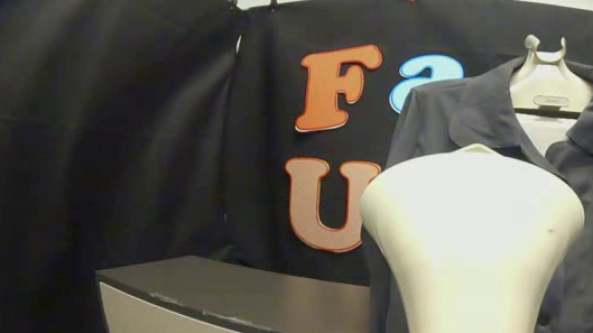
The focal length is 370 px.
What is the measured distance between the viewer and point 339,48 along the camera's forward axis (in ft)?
4.31

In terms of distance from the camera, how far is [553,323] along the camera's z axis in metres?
0.33

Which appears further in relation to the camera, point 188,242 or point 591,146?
point 188,242

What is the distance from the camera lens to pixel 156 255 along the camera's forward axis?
113.1cm

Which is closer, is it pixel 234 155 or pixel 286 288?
pixel 286 288

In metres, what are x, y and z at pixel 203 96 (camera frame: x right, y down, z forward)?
(-0.378, -0.298, 1.364)

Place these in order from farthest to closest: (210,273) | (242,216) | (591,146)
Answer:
(242,216)
(210,273)
(591,146)

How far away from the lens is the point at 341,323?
515 mm

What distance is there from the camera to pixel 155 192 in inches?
45.86

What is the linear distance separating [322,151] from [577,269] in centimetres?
96.9

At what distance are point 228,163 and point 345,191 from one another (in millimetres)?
500

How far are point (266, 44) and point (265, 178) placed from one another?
2.050 feet

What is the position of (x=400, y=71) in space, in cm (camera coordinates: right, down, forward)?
(32.9, -37.8, 118.9)

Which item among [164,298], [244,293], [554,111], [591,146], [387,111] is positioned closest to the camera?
[591,146]

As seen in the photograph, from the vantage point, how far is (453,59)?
1.12 m

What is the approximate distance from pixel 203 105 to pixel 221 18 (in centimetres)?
42.8

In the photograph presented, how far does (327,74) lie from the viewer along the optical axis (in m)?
1.30

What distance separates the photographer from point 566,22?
0.98 m

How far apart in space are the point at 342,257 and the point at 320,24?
1.01 m

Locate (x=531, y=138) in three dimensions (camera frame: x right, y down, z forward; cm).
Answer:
(30.0, -5.0, 40.7)

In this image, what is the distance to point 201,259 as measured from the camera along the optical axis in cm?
95.5

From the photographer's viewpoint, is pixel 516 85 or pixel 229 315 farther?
pixel 229 315

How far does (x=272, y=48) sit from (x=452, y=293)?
147.0 centimetres
